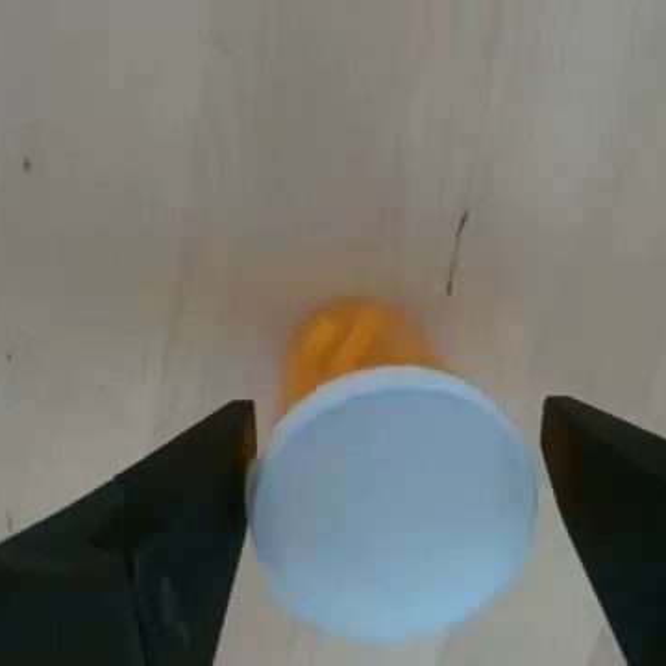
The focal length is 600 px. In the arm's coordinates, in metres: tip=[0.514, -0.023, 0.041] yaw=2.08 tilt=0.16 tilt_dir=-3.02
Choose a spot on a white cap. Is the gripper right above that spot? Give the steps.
White cap: at (391, 500)
Where the gripper would land: (402, 431)
Gap right in the picture ≈ -0.005 m
Gap up in the picture ≈ -0.002 m
Picture right, in the arm's axes = (cos(yaw), sin(yaw)) = (cos(2.08), sin(2.08)) = (-0.487, 0.873)
Picture up, in the arm's axes = (-sin(yaw), cos(yaw)) = (-0.873, -0.487)
Move = gap right × picture right + gap up × picture up = -0.005 × (-0.487, 0.873) + (-0.002) × (-0.873, -0.487) = (0.004, -0.003) m
Goal = tip + move = (0.514, -0.023) + (0.004, -0.003) = (0.518, -0.026) m
Distance to move = √(0.004² + (-0.003)²) = 0.005 m
Lined up (within 0.02 m)? 0.005 < 0.02, so yes
